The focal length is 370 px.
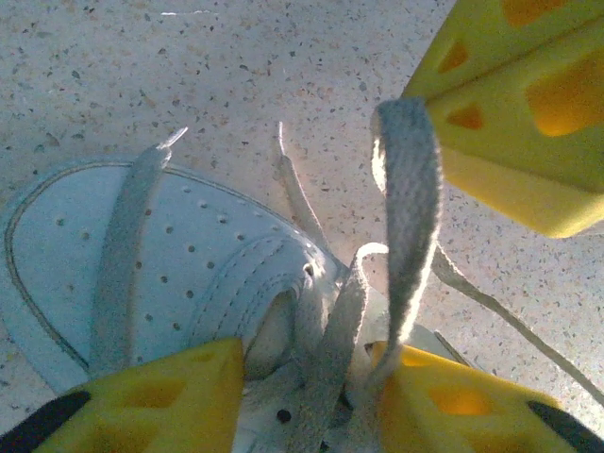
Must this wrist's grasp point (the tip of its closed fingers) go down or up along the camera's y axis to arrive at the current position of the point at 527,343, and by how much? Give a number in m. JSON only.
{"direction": "down", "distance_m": 0.031}

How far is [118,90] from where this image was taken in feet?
0.505

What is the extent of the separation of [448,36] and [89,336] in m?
0.109

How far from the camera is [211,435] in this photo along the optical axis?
0.228 feet

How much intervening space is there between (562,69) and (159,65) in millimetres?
154

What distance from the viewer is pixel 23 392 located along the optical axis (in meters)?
0.134

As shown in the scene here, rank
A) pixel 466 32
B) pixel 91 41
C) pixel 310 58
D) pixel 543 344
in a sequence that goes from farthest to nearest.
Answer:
pixel 543 344 → pixel 310 58 → pixel 91 41 → pixel 466 32

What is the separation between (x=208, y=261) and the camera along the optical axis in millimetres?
99

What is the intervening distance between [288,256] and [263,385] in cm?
3.3

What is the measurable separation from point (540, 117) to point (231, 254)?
0.244 ft

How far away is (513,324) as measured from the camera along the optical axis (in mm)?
201

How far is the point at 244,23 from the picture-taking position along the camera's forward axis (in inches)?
6.81

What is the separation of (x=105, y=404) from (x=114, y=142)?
12.0 cm

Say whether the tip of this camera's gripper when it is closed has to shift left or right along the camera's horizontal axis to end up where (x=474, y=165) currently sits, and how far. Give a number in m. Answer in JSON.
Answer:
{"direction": "right", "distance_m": 0.029}

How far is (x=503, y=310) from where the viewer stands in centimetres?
20.0

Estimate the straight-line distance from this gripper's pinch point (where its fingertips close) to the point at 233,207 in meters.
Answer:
0.045

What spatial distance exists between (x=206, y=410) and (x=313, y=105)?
0.486ft

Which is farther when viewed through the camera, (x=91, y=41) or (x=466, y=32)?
(x=91, y=41)

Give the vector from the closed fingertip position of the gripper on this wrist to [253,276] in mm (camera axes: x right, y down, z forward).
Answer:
(-14, -21, 2)

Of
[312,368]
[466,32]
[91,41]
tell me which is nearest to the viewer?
[466,32]

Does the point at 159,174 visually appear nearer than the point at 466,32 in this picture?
No

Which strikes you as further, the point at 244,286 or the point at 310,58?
the point at 310,58

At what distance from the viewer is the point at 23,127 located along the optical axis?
14.2cm

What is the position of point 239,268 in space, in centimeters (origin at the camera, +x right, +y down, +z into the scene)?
(-1.7, 1.1, 9.7)

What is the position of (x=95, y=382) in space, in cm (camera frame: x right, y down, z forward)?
(-3.9, 2.9, 6.8)

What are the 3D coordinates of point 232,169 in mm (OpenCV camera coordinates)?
(-31, -25, 165)

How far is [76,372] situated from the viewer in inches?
3.71
